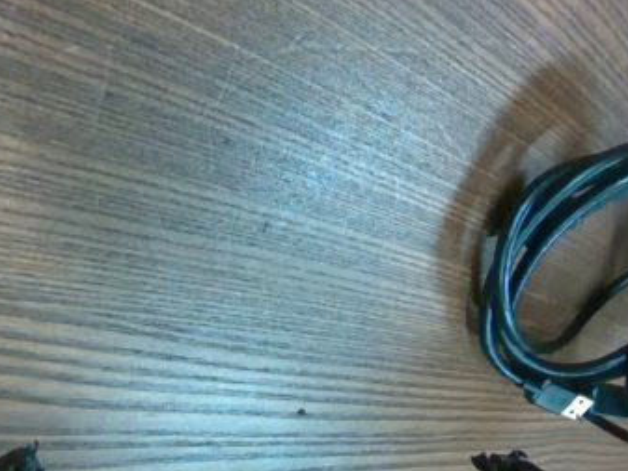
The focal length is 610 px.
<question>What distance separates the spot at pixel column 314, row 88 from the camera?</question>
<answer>Estimated at 15.6 cm.</answer>
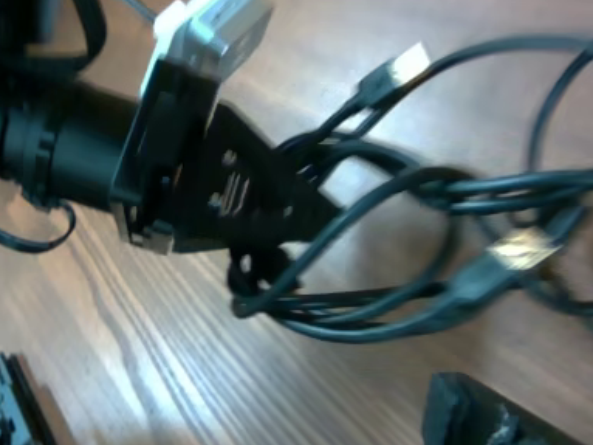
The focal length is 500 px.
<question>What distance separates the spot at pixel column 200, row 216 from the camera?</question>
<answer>Estimated at 21.2 cm.</answer>
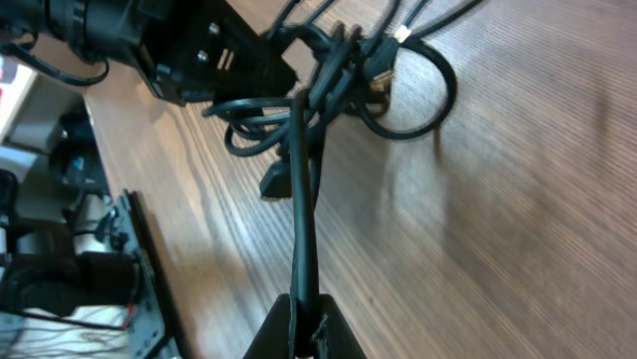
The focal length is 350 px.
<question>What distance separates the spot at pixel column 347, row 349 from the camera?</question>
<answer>Estimated at 6.3 cm.</answer>
